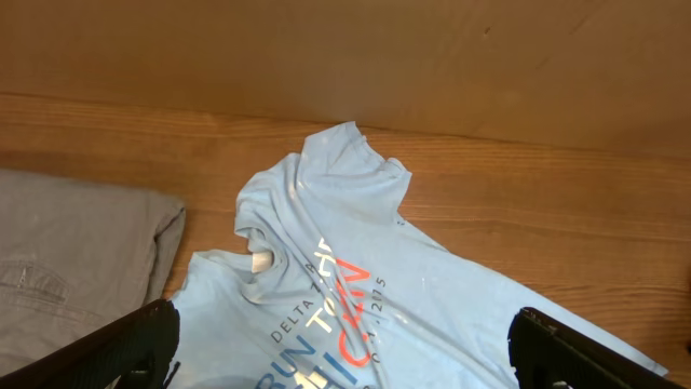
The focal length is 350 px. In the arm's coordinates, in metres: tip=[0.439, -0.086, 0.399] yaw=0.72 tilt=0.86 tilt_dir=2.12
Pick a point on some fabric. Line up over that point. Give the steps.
Fabric: pixel (90, 233)
Spot straight below the gripper: (286, 335)
Error right in the image ≈ -0.227 m
Error up in the image ≈ 0.101 m
Image right, in the arm's axes = (cos(yaw), sin(yaw)) = (cos(0.72), sin(0.72)) = (0.752, 0.659)
Image up, in the arm's axes = (-sin(yaw), cos(yaw)) = (-0.659, 0.752)
Move = error right × image right + error up × image up = -0.227 × (0.752, 0.659) + 0.101 × (-0.659, 0.752) = (-0.237, -0.074) m
New position = tip + move = (0.439, -0.086) + (-0.237, -0.074) = (0.202, -0.160) m
Length of the move = √((-0.237)² + (-0.074)²) = 0.248 m
Lined up to begin with (within 0.02 m)? 0.248 ≥ 0.02, so no
